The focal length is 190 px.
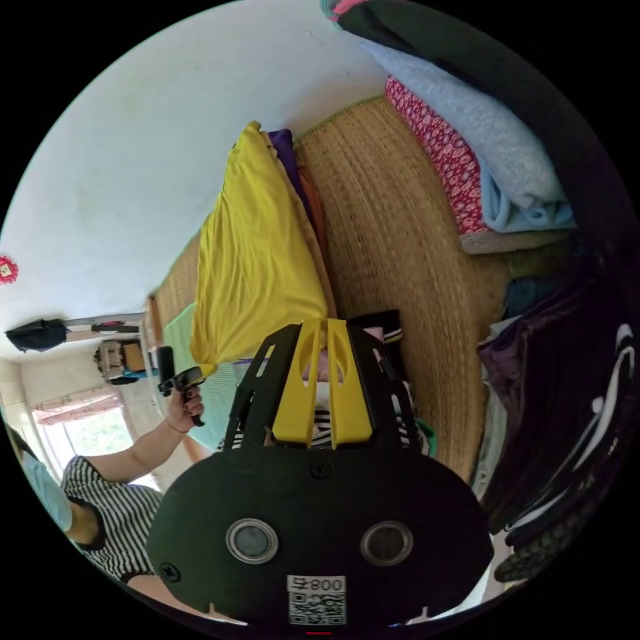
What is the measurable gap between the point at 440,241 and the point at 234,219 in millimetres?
444

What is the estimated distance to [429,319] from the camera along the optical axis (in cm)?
33.7

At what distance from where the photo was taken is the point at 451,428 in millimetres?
330

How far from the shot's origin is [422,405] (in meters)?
0.363

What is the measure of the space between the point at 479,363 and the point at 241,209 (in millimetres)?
583

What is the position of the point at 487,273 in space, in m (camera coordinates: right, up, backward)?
(0.313, 0.099, -0.266)

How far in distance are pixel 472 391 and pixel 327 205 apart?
537 mm

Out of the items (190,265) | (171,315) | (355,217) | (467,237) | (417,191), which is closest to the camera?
(467,237)

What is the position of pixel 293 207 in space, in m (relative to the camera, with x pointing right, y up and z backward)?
(-0.049, 0.200, -0.280)

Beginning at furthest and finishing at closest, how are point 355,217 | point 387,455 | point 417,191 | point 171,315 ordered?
point 171,315, point 355,217, point 417,191, point 387,455

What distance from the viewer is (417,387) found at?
1.199ft

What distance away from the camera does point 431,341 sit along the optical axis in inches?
13.42

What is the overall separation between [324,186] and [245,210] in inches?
8.62

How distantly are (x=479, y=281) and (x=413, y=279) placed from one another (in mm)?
134

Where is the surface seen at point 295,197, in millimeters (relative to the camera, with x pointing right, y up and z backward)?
(-48, 225, -284)

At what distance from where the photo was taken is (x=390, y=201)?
0.333 meters

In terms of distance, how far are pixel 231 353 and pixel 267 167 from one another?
394 mm

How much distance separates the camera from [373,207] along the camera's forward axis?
1.167 ft

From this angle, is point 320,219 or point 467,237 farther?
point 320,219

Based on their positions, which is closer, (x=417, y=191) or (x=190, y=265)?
(x=417, y=191)

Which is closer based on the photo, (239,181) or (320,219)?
(239,181)

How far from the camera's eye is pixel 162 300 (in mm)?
1221

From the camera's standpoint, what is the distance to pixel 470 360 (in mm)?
302
